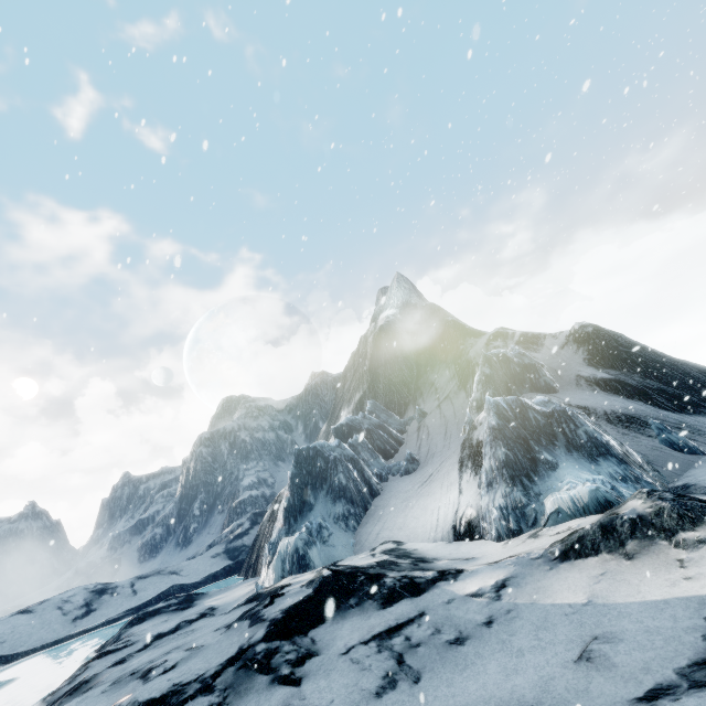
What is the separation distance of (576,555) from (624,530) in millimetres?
1275

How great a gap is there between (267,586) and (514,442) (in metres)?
14.7

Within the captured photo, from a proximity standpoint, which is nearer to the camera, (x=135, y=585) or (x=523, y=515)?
(x=523, y=515)

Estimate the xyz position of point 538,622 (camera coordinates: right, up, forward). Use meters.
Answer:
(3.56, -5.17, 6.76)

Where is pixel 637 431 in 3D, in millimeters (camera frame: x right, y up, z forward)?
(15038, -4175, 18688)

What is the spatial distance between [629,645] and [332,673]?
16.9 feet

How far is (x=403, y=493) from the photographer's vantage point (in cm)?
2225

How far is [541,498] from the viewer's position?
14.1 meters

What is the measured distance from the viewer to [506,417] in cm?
1848

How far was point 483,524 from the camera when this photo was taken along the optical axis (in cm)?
1494

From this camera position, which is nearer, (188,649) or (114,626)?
(188,649)

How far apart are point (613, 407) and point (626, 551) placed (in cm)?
1595

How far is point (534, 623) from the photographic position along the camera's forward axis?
6.77 m

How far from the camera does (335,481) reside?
23.7 metres

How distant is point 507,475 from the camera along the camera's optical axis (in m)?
15.5

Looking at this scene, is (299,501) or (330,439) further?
(330,439)

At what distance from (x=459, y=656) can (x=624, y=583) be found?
3.58 metres

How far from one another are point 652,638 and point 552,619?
183cm

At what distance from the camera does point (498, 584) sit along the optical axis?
28.4 ft

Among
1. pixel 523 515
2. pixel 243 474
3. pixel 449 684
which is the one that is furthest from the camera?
pixel 243 474

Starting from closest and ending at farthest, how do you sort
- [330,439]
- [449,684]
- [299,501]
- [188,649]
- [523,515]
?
[449,684]
[188,649]
[523,515]
[299,501]
[330,439]

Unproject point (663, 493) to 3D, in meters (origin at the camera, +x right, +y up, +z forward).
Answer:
(7.91, -3.58, 8.99)

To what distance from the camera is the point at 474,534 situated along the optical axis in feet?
49.0
